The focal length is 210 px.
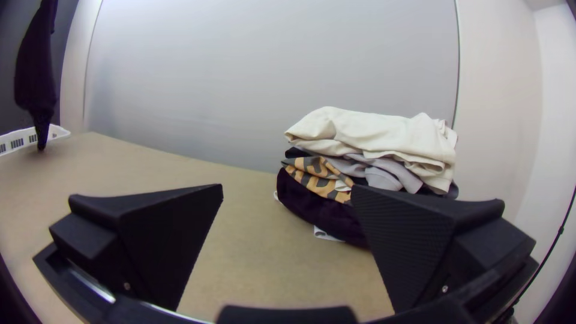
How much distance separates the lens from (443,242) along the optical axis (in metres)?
0.040

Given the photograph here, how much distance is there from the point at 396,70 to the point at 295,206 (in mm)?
563

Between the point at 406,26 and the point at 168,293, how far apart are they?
0.842m

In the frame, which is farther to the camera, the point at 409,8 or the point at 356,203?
the point at 409,8

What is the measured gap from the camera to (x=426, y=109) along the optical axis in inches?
24.43

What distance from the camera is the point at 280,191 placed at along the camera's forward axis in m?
0.393

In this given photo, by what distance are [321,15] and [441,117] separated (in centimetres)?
57.4

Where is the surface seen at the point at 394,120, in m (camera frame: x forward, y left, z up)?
(0.319, -0.181, 0.029)

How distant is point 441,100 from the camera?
60.8 centimetres

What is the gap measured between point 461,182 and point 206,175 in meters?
0.949

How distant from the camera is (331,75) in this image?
0.637m

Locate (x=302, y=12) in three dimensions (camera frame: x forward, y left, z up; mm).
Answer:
(604, -46, 423)

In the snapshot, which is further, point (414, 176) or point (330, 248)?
point (330, 248)

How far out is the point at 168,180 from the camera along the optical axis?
1.368ft

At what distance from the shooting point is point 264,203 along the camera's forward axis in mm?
402

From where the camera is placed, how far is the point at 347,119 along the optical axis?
353 millimetres

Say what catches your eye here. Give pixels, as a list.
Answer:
- dark shirt (37, 72)

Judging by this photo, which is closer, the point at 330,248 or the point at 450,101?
the point at 330,248
